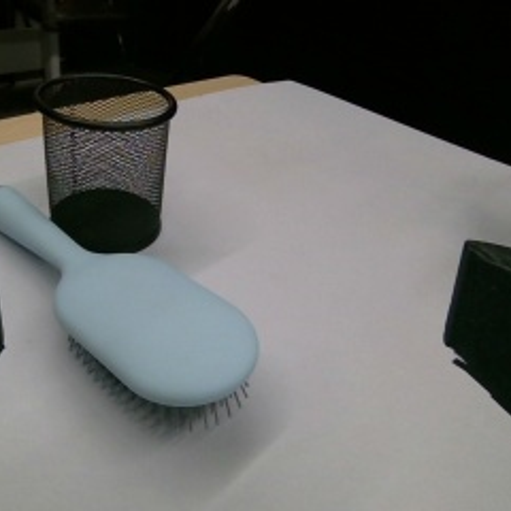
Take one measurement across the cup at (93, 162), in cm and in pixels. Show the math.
Actual size: about 7.6 cm
Edges: (45, 162), (165, 162)
Apparent size = 165 - 45 = 120 px
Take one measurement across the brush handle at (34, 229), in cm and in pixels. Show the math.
Actual size: about 2.5 cm
Edges: (22, 245), (46, 215)
Apparent size = sqrt((46 - 22)^2 + (245 - 215)^2) = 38 px
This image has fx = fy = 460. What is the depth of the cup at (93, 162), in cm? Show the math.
Distance from the camera = focal length * actual size / apparent size = 460 * 7.6 / 120 = 29.1 cm
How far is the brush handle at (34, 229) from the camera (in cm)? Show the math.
Distance from the camera = focal length * actual size / apparent size = 460 * 2.5 / 38 = 30.3 cm
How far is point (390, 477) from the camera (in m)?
0.22
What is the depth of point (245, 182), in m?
0.43
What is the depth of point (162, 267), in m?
0.26
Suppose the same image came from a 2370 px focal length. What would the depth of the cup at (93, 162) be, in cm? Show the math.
Distance from the camera = focal length * actual size / apparent size = 2370 * 7.6 / 120 = 150.1 cm
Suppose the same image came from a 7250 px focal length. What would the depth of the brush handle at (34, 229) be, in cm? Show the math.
Distance from the camera = focal length * actual size / apparent size = 7250 * 2.5 / 38 = 477.0 cm
